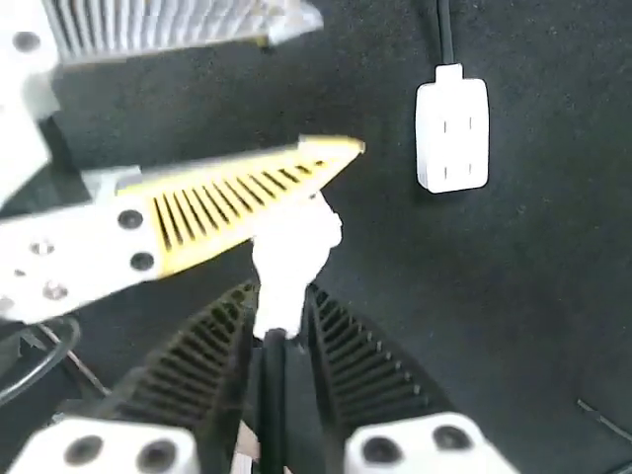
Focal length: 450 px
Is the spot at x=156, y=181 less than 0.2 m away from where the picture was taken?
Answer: Yes
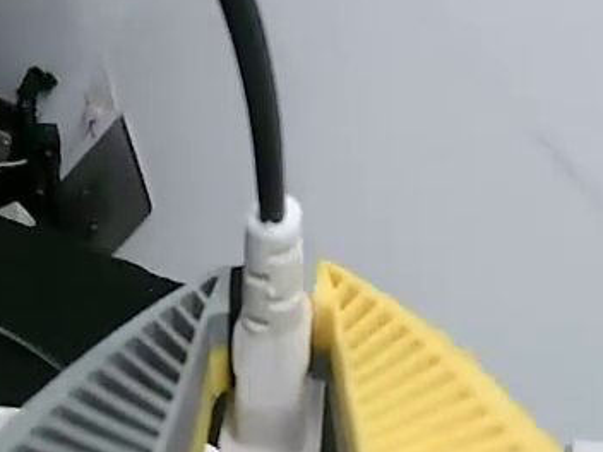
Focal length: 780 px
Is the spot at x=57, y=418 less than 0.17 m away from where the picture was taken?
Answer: Yes
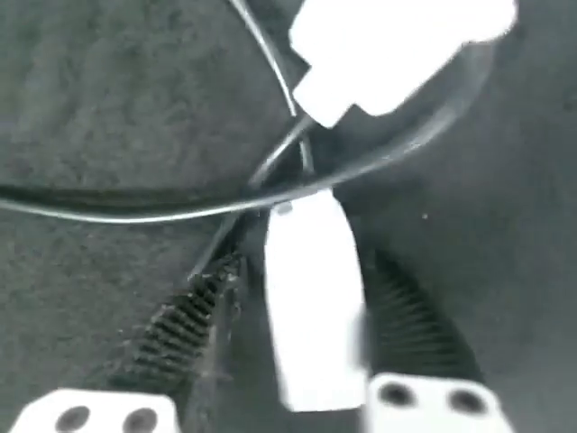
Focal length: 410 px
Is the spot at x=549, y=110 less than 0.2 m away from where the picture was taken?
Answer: Yes
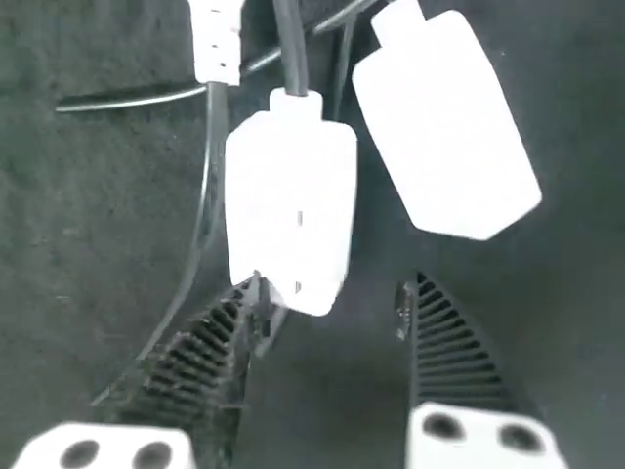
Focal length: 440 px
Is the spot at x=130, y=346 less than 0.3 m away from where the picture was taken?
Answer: Yes
